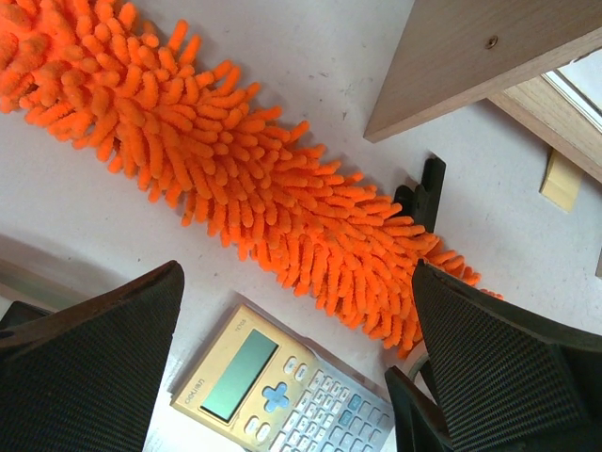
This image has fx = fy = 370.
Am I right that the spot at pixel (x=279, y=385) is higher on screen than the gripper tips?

No.

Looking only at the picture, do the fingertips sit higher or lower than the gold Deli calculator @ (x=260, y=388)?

In the picture, the fingertips appear higher than the gold Deli calculator @ (x=260, y=388).

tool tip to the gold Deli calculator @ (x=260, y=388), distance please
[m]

The distance from the fingertips to the gold Deli calculator @ (x=260, y=388) is 0.140 metres.

